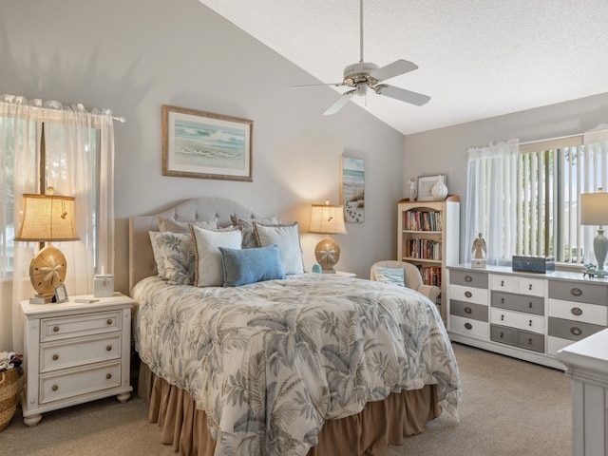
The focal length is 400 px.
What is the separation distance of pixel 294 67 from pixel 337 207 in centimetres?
159

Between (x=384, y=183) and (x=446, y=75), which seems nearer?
(x=446, y=75)

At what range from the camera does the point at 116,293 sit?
3133 mm

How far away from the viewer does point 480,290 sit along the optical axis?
412cm

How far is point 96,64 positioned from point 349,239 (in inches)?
123

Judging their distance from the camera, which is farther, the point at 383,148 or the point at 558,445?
the point at 383,148

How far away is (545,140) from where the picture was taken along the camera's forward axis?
13.2 ft

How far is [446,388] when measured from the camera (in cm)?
246

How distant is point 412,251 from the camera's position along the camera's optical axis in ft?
16.5

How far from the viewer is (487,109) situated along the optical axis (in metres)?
4.34

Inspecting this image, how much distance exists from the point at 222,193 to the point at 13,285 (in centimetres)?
181

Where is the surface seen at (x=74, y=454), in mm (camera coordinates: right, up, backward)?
(-1256, -1240, -2191)

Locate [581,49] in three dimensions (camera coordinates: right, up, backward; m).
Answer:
(2.19, 1.41, -3.16)

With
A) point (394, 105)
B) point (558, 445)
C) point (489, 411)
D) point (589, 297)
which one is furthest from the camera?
point (394, 105)

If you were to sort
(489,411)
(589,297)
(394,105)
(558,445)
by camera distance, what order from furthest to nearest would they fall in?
(394,105) > (589,297) > (489,411) > (558,445)

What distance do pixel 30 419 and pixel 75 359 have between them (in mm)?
402

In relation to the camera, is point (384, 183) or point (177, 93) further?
point (384, 183)

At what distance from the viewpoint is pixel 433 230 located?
477 centimetres

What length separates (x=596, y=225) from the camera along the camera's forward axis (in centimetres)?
350

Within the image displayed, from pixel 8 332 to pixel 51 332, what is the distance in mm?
602

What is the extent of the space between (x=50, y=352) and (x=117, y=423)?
618 millimetres

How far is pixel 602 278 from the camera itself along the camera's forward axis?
3.33 meters

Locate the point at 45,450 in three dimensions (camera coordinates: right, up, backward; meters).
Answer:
(-1.44, -1.24, -2.22)
